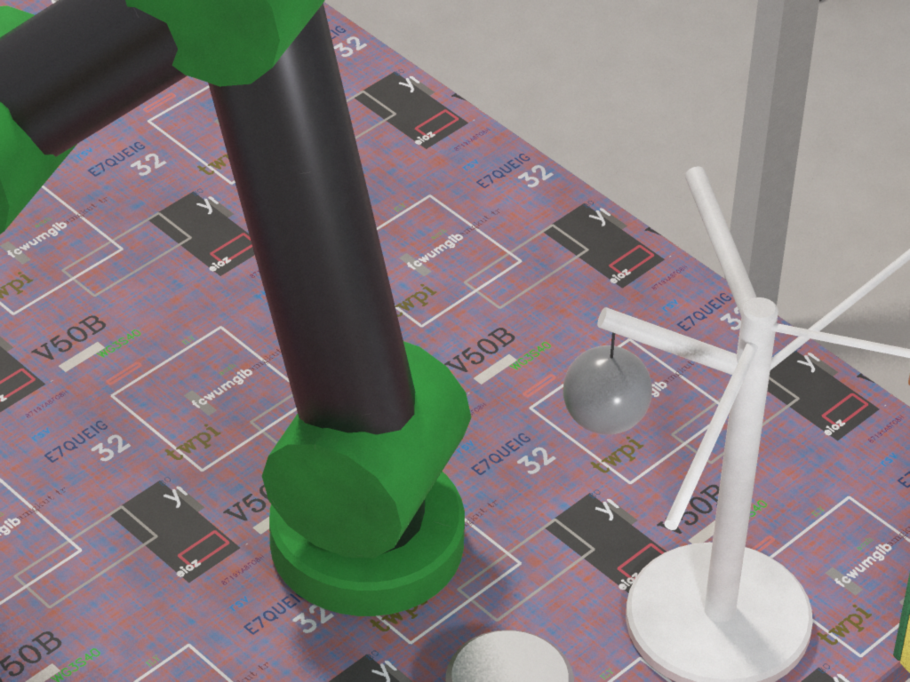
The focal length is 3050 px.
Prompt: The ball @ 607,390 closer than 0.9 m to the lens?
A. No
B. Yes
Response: A. No

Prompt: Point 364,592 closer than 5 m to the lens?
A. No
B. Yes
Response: B. Yes

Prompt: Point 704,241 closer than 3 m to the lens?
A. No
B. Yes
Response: A. No

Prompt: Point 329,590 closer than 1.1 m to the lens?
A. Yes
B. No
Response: B. No

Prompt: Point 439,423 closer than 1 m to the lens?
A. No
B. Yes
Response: A. No

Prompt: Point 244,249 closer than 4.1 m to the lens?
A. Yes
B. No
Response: A. Yes

